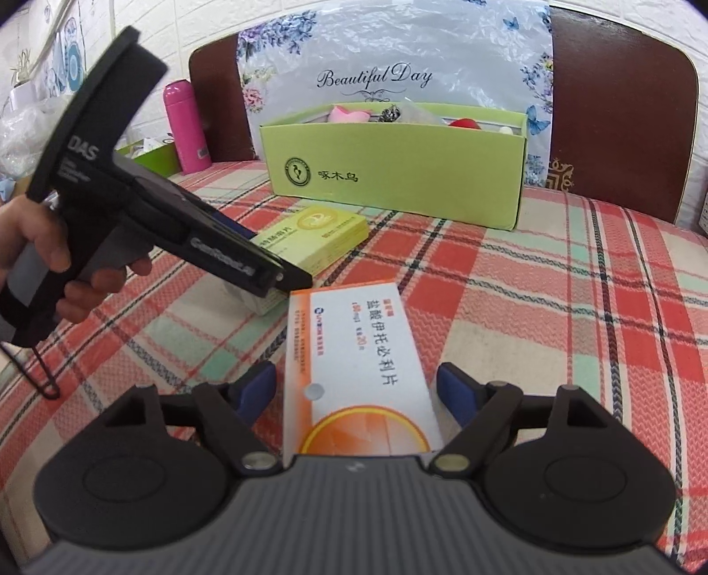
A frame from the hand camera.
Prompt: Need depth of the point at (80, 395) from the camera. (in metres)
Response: 0.162 m, roughly.

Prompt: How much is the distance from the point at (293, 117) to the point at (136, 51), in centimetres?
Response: My estimate is 30.7 cm.

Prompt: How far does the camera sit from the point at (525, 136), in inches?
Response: The point at (525, 136) sits about 9.0 in away.

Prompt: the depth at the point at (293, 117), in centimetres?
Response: Depth: 37.6 cm.

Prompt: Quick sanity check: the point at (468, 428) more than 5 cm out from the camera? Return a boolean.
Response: True

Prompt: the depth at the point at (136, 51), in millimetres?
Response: 91 mm from the camera.

